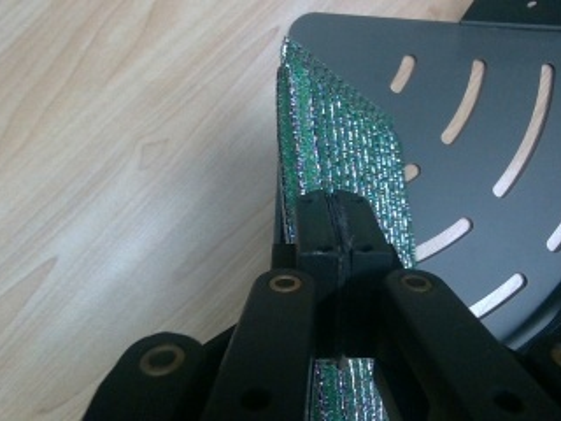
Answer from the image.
<question>Looking at this photo, what's the depth of point (x=211, y=290)?
[A] 0.198 m [B] 0.417 m [C] 0.287 m [D] 0.136 m</question>
<answer>A</answer>
<question>how about point (x=86, y=111), is it farther than 0.4 m from the camera
[A] Yes [B] No</question>
<answer>B</answer>
<question>Camera distance of point (x=107, y=362)?
[A] 0.101 m [B] 0.193 m [C] 0.053 m</question>
<answer>B</answer>
<question>How far away from the viewer does point (x=223, y=132) sit?
[A] 0.210 m [B] 0.104 m</question>
<answer>A</answer>
<question>please estimate depth for point (x=90, y=192)
[A] 0.119 m [B] 0.206 m</question>
<answer>B</answer>
